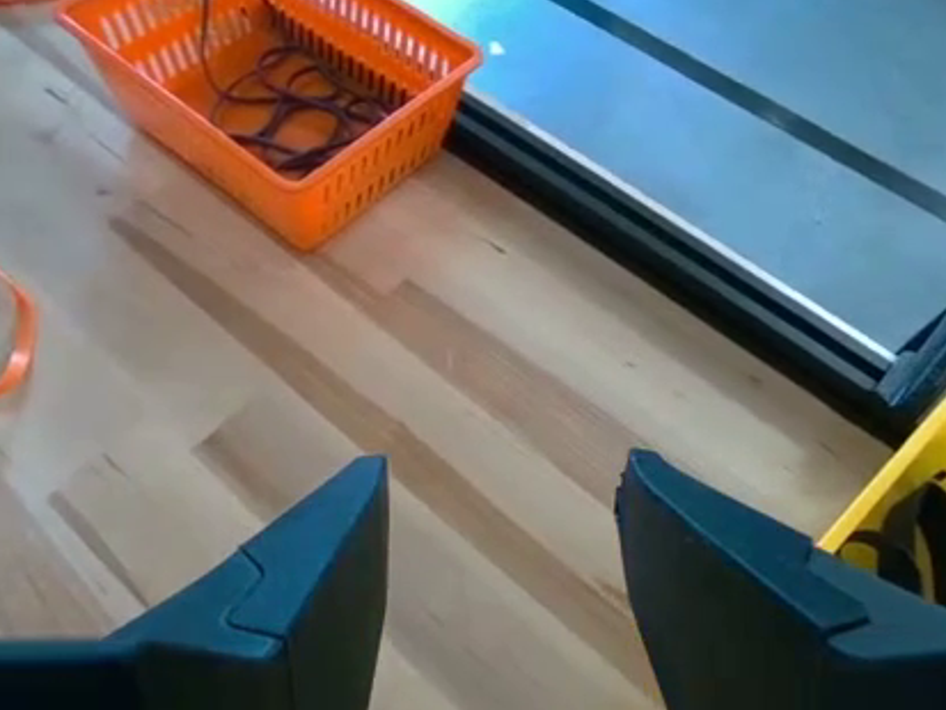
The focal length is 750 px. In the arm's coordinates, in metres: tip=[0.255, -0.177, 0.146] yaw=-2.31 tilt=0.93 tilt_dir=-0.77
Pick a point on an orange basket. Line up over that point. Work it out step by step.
Orange basket: pixel (296, 72)
Spot straight below the gripper: (453, 673)
Gap right in the picture ≈ -0.079 m
Gap up in the picture ≈ 0.275 m
Picture right, in the arm's axes = (cos(yaw), sin(yaw)) = (cos(-2.31), sin(-2.31)) = (-0.674, -0.739)
Picture up, in the arm's axes = (-sin(yaw), cos(yaw)) = (0.739, -0.674)
Move = gap right × picture right + gap up × picture up = -0.079 × (-0.674, -0.739) + 0.275 × (0.739, -0.674) = (0.256, -0.127) m
New position = tip + move = (0.255, -0.177) + (0.256, -0.127) = (0.511, -0.304) m
Length of the move = √(0.256² + (-0.127)²) = 0.286 m
Lined up before the move (within 0.02 m)? 0.286 ≥ 0.02, so no
